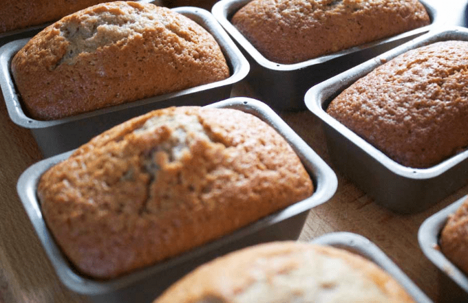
Width of the cracked loaf crust at (167, 187) please. Roughly is fine.
7 cm.
Is the cracked loaf crust at (167, 187) the larger one, or is the aluminum pan at (196, 256)?
The aluminum pan.
Measure the width of the aluminum pan at (196, 256) from the image. Roughly is fine.
8 cm.
How long would a straight line from the cracked loaf crust at (167, 187) to the aluminum pan at (196, 256) be? Roughly is fine.
3 cm.
